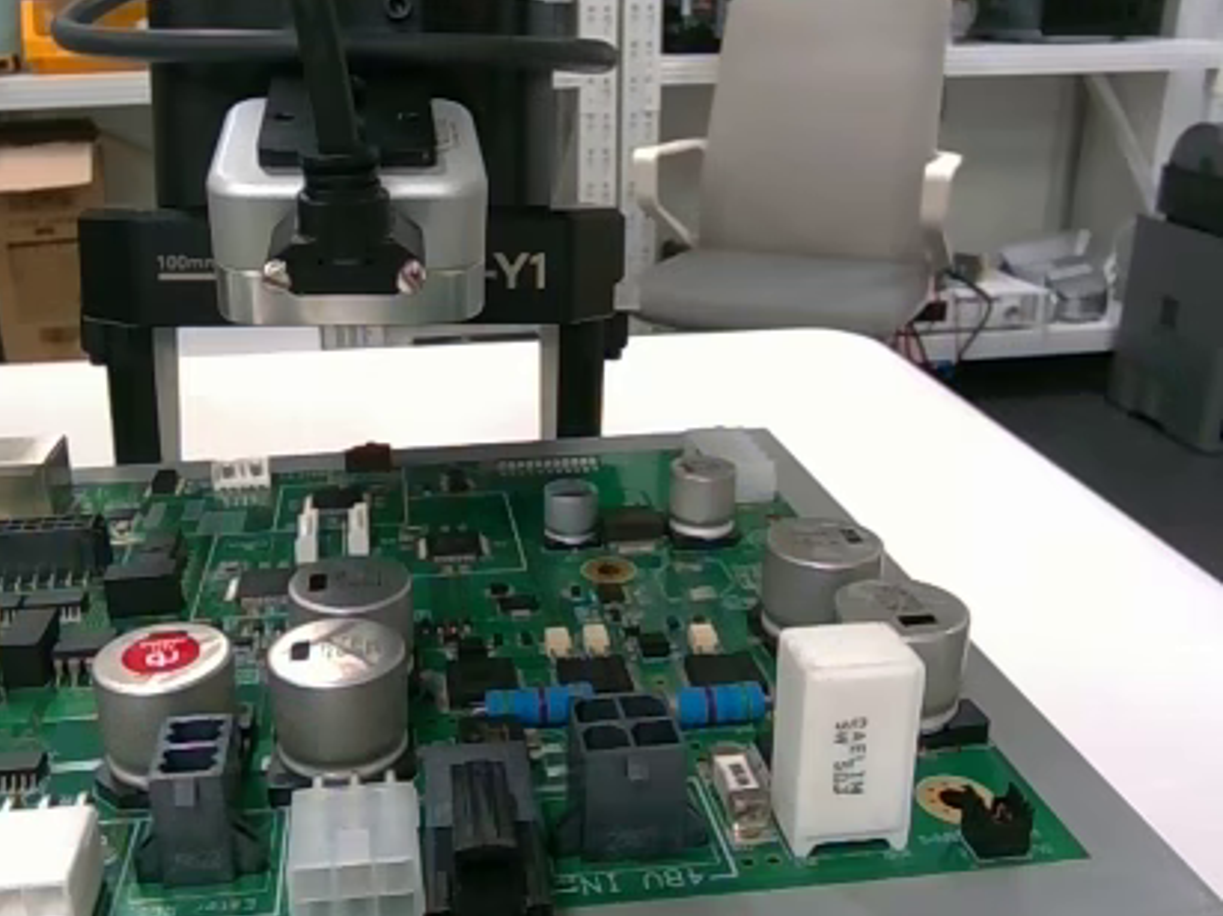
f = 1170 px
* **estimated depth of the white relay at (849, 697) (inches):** 5.1
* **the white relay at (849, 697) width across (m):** 0.017
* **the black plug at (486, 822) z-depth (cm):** 12.2
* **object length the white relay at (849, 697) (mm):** 25
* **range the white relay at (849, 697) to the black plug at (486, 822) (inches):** 1.7
